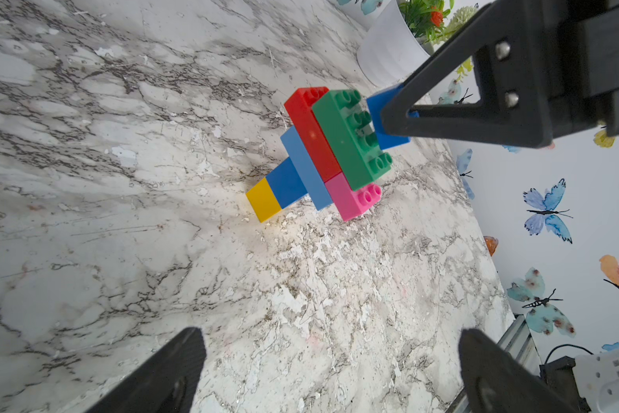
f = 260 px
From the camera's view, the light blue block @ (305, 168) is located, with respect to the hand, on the left.
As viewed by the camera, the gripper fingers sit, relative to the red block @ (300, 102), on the right.
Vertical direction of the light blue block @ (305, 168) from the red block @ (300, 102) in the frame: down
